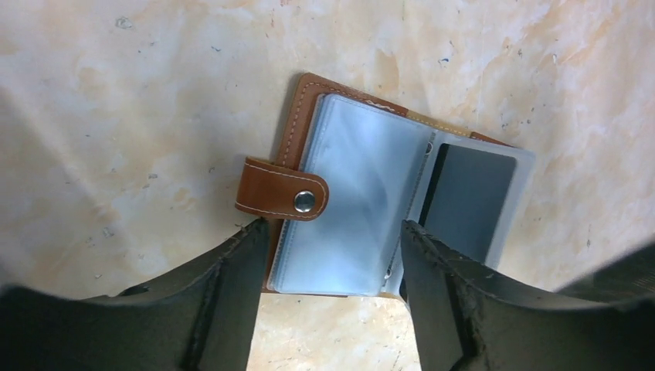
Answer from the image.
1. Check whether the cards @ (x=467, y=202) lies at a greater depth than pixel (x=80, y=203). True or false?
true
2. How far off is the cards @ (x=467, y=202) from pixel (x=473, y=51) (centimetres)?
roughly 8.2 centimetres
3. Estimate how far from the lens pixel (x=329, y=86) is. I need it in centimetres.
Roughly 14.8 centimetres.
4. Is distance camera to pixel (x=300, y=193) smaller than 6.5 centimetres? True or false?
false
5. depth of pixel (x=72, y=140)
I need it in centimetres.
11.8 centimetres from the camera.
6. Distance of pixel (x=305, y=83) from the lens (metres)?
It's 0.143 metres away.
